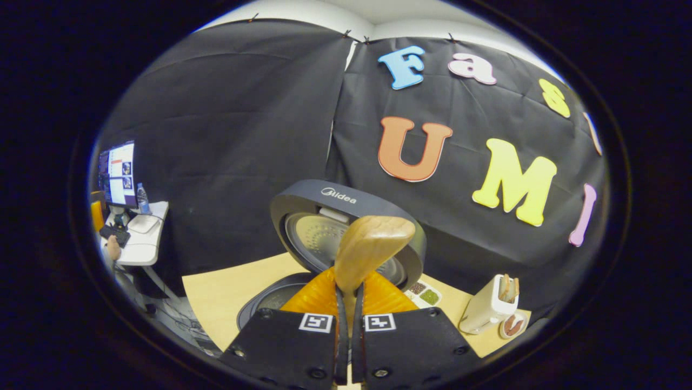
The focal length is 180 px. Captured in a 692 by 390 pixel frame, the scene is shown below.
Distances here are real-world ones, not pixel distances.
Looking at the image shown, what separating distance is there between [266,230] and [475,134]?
1287 millimetres

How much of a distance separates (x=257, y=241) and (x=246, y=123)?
2.709 ft

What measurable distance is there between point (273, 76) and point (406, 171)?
904 mm

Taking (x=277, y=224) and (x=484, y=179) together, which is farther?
(x=484, y=179)

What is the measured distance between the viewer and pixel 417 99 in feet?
2.117

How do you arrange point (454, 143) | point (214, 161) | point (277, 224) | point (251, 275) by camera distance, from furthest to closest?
point (214, 161)
point (454, 143)
point (251, 275)
point (277, 224)

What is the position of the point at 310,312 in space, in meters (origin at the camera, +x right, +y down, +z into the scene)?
(-0.019, 0.068, 0.072)

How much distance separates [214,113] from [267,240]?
3.095 ft

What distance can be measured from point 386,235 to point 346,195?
10.4 centimetres

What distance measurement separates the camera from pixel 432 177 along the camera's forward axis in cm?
68.8

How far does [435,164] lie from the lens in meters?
0.675

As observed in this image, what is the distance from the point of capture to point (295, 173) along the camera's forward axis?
100.0 cm

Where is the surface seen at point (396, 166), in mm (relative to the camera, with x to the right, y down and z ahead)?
(231, -170, 784)

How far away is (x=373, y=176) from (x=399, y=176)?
0.447 ft

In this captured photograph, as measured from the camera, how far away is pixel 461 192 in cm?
62.5

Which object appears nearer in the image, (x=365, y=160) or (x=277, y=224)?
(x=277, y=224)

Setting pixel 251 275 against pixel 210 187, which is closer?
pixel 251 275

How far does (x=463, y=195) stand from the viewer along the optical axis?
62.6 centimetres

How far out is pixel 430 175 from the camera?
69.8 cm

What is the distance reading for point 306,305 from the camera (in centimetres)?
7.9

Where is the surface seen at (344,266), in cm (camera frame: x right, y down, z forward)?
(-0.1, 4.4, 9.3)

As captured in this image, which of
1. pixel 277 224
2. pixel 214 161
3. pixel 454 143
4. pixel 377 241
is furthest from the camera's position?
pixel 214 161

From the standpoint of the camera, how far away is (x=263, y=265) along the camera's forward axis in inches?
22.60
